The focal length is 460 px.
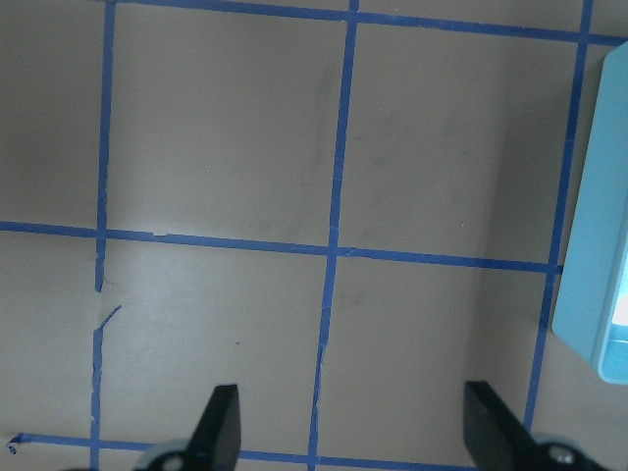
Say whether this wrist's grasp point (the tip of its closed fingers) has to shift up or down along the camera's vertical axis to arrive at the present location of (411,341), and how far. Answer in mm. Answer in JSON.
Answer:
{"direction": "down", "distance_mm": 60}

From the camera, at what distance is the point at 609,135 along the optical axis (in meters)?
0.439

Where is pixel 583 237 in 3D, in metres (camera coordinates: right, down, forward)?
(0.271, 0.002, 0.462)

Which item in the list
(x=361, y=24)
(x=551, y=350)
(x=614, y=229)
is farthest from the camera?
(x=551, y=350)

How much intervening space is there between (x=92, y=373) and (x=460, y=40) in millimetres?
532

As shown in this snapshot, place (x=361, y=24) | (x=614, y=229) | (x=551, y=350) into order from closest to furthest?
1. (x=614, y=229)
2. (x=361, y=24)
3. (x=551, y=350)

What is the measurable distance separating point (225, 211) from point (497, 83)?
31.4 centimetres

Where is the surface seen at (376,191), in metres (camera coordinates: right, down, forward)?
(0.064, -0.046, 0.484)

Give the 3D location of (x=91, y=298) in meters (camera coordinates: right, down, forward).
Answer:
(-0.244, 0.069, 0.496)

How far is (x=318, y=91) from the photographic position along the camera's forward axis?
470mm

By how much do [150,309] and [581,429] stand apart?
505 millimetres

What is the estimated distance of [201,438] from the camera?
0.117 meters

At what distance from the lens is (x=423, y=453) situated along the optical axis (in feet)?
1.712

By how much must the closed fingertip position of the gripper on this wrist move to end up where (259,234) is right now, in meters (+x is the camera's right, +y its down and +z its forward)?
(-0.072, -0.059, 0.328)

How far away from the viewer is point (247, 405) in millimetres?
513

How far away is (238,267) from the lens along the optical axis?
0.493 metres

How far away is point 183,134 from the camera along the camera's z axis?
47.5cm

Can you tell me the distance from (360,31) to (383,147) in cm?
11.9

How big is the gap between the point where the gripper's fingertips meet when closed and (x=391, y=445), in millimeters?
410

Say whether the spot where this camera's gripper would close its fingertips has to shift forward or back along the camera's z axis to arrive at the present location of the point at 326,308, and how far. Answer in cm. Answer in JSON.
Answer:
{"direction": "forward", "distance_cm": 33.9}

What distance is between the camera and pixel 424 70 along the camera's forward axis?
1.538 feet

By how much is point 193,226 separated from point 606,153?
42.1 cm

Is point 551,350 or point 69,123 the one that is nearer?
point 69,123

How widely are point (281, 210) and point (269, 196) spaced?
1.9 centimetres

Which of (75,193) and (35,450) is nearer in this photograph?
(75,193)

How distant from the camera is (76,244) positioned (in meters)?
0.488

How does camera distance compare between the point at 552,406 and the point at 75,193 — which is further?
the point at 552,406
